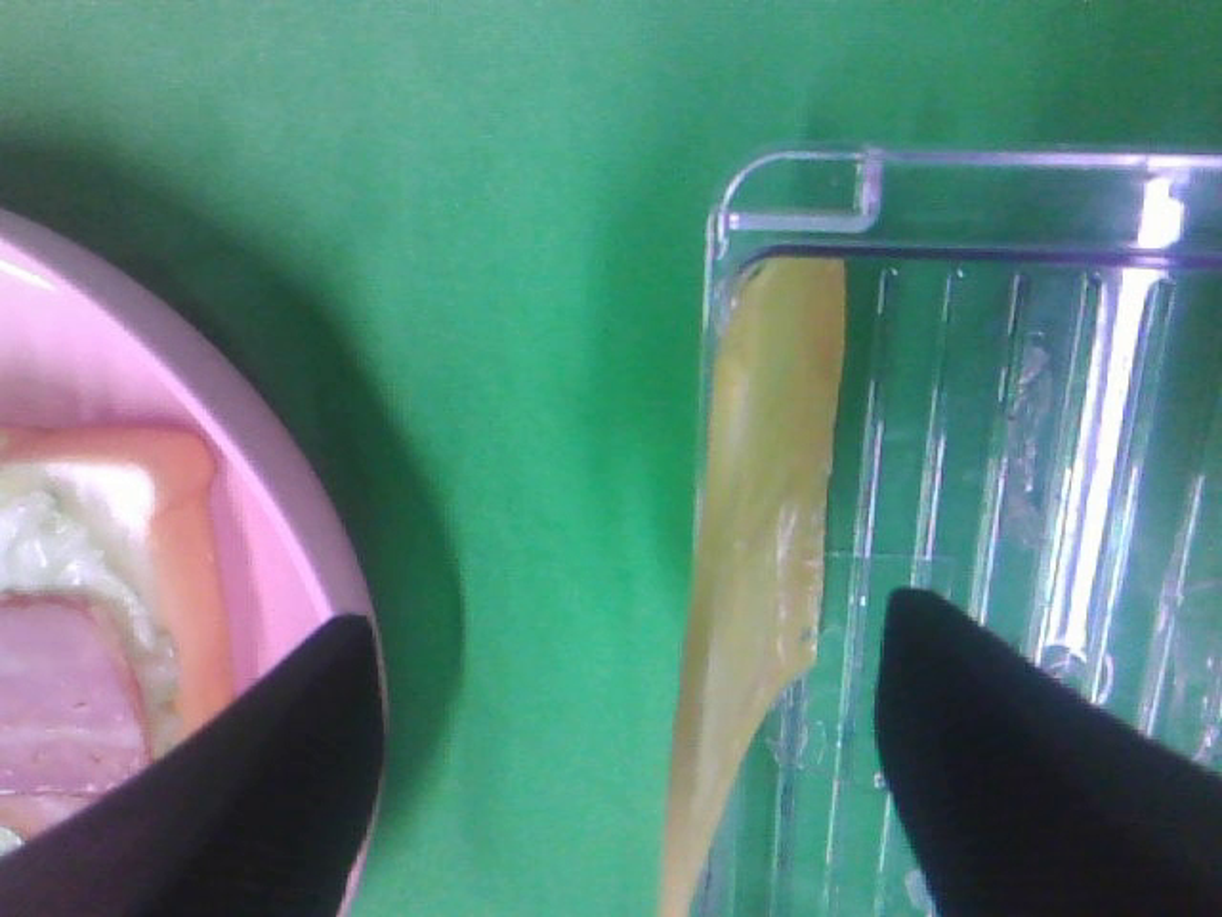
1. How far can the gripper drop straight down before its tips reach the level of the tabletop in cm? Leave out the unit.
7.7
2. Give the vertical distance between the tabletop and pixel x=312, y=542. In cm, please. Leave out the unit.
3.3
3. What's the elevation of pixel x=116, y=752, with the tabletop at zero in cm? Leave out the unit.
3.3
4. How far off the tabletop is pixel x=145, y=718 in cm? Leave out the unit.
3.1
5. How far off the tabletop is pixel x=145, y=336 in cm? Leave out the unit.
3.1
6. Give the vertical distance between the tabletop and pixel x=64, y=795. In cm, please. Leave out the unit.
3.6
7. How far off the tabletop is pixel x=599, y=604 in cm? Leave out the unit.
0.0
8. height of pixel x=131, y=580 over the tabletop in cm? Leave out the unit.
2.9
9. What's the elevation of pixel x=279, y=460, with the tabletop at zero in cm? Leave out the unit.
2.8
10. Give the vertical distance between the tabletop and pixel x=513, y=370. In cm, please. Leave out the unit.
0.0
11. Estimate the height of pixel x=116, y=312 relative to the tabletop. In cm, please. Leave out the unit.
3.1
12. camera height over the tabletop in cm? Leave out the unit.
18.0
